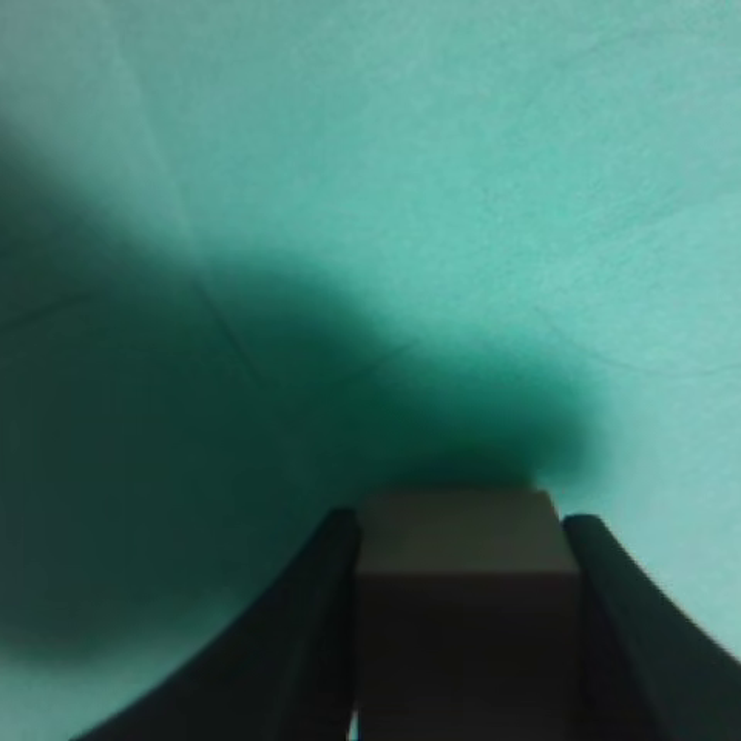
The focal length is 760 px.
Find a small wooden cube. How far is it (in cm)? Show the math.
Pixel: (468, 575)
Edges: (357, 615), (578, 615)
Span in the image = 578 - 357 = 221 px
True span ~ 3.0 cm
Distance from the camera = focal length * true span / span in the image = 760 * 3.0 / 221 = 10.3 cm
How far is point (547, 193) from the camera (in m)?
0.130
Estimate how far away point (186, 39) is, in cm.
12.3
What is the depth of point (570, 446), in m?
0.136
